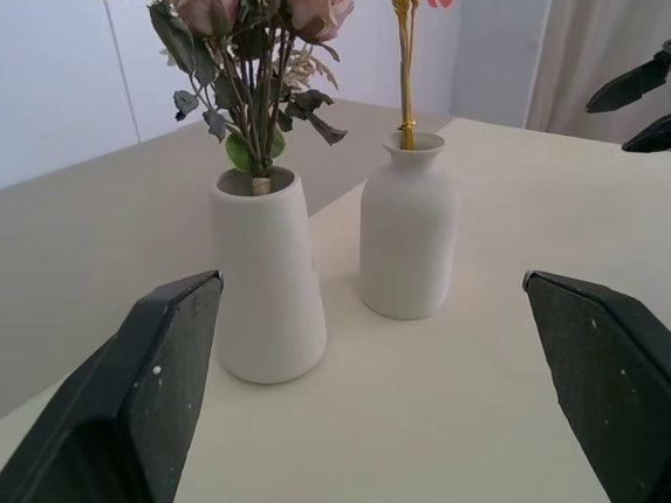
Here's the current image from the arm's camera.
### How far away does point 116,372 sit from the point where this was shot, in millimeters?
63 mm

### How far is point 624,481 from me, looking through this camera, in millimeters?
71 mm

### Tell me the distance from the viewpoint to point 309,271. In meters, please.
0.30 m

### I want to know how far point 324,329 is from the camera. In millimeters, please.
339 mm

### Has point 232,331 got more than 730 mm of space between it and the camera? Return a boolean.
False

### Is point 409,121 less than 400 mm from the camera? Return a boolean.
True

